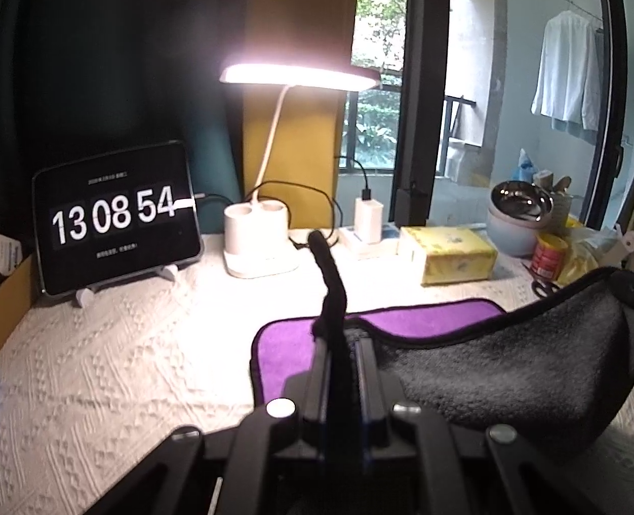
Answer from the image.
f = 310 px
**Not the pixel distance, the real one: how far is point (562, 444) from the towel at (520, 365) (cm)?**
4.9 centimetres

**So is the towel at (520, 365) further from the camera than 5.9 centimetres, would you say?**
yes

**Estimate the camera's range to point (122, 419). Use cm.**
19.6 centimetres

**Tell me by how much point (485, 91) is farther from the camera than point (277, 405). Use cm.**
178.5 centimetres

